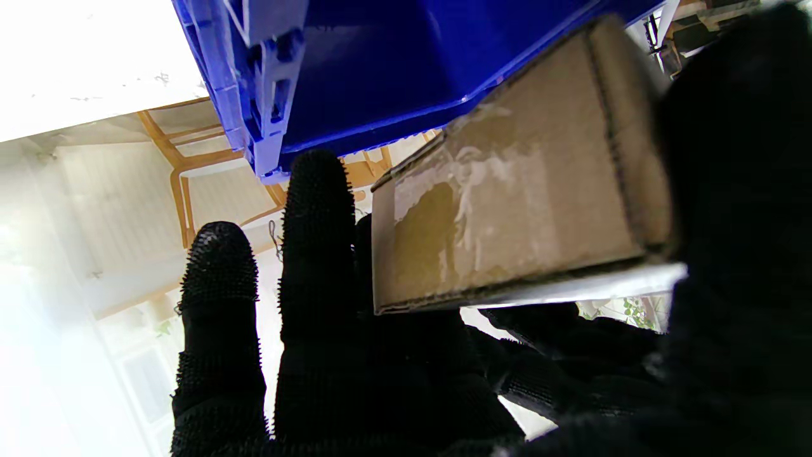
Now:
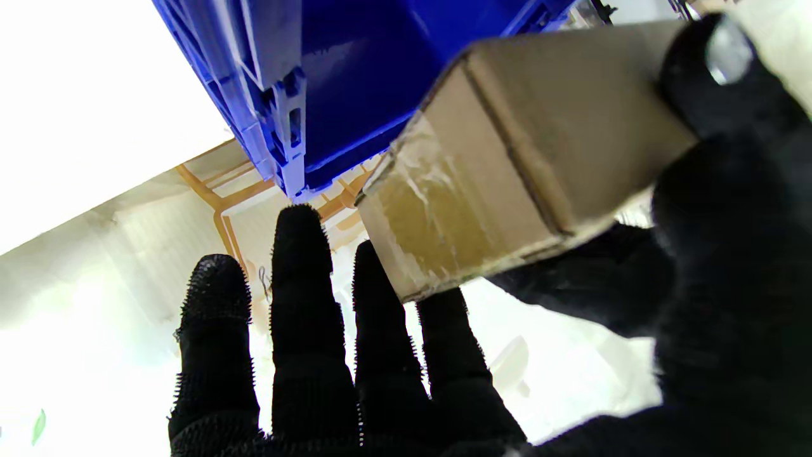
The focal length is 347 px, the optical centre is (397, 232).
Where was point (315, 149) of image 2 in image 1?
[297, 131]
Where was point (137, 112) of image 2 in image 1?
[102, 42]
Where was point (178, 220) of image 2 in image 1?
[130, 170]
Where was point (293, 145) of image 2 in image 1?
[273, 120]
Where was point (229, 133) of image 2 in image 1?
[204, 90]
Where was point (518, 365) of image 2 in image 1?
hidden
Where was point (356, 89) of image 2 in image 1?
[353, 78]
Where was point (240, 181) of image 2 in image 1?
[208, 144]
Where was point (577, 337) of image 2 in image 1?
hidden
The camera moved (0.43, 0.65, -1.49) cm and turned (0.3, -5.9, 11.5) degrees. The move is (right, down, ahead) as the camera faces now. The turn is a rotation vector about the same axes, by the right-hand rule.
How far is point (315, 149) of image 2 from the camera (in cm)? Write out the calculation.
In image 1: (297, 131)
Lens distortion: small
Without the rotation = (297, 131) rotated by (-0.3, 5.9, -11.5) degrees = (317, 153)
Parallax in y = 153 − 149 = 4 px, too small to triangulate
Depth ≈ 26.5 cm
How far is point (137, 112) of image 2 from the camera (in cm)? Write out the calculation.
In image 1: (102, 42)
Lens distortion: small
Without the rotation = (102, 42) rotated by (-0.3, 5.9, -11.5) degrees = (131, 113)
Parallax in x = 131 − 137 = -6 px, too small to triangulate
Depth ≈ 29.9 cm
